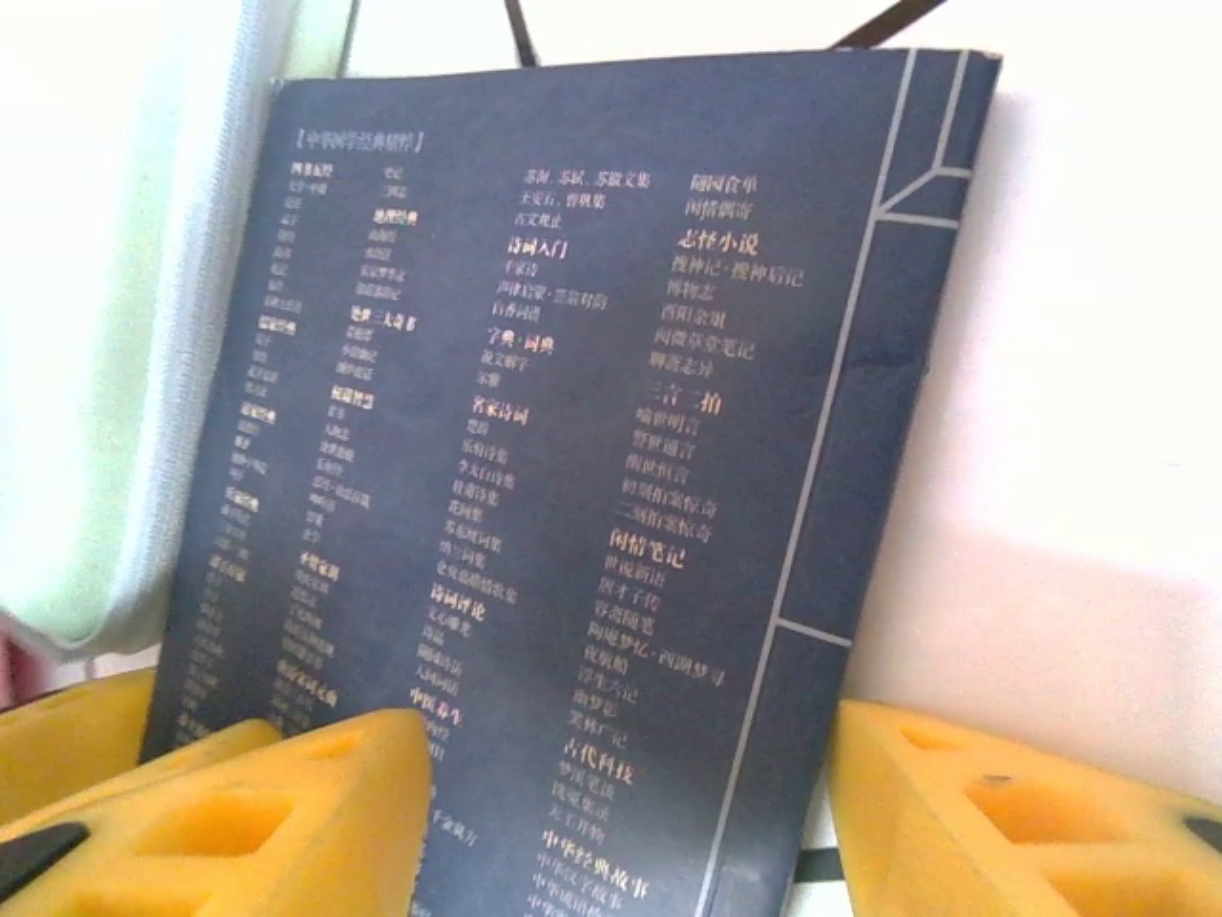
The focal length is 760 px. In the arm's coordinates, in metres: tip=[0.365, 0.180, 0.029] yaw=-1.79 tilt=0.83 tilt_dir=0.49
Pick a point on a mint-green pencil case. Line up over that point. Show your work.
Mint-green pencil case: pixel (113, 327)
Going straight down, the gripper lands at: (649, 737)
Gap right in the image ≈ -0.106 m
Gap up in the image ≈ 0.070 m
Image right, in the arm's axes = (cos(yaw), sin(yaw)) = (cos(-1.79), sin(-1.79)) = (-0.217, -0.976)
Image up, in the arm's axes = (-sin(yaw), cos(yaw)) = (0.976, -0.217)
Move = gap right × image right + gap up × image up = -0.106 × (-0.217, -0.976) + 0.070 × (0.976, -0.217) = (0.091, 0.088) m
Target = tip + move = (0.365, 0.180) + (0.091, 0.088) = (0.456, 0.268) m
Distance to move = √(0.091² + 0.088²) = 0.127 m
Lined up to begin with (within 0.02 m)? 0.127 ≥ 0.02, so no
